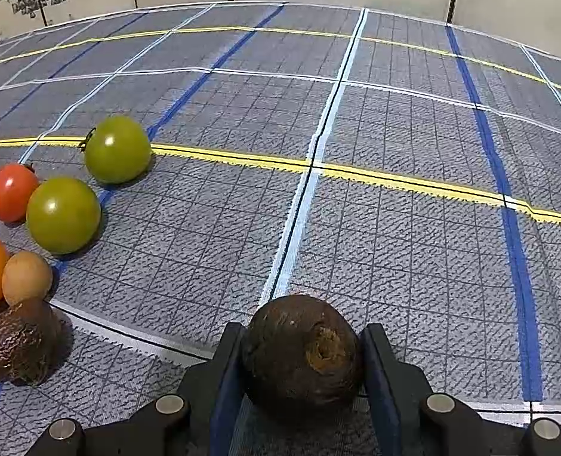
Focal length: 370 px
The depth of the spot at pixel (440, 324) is 0.127 m.
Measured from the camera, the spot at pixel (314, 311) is 0.103 m away.
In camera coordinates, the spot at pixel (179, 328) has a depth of 0.133 m.
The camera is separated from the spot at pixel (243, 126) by 0.218 m.
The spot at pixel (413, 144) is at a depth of 0.201 m.
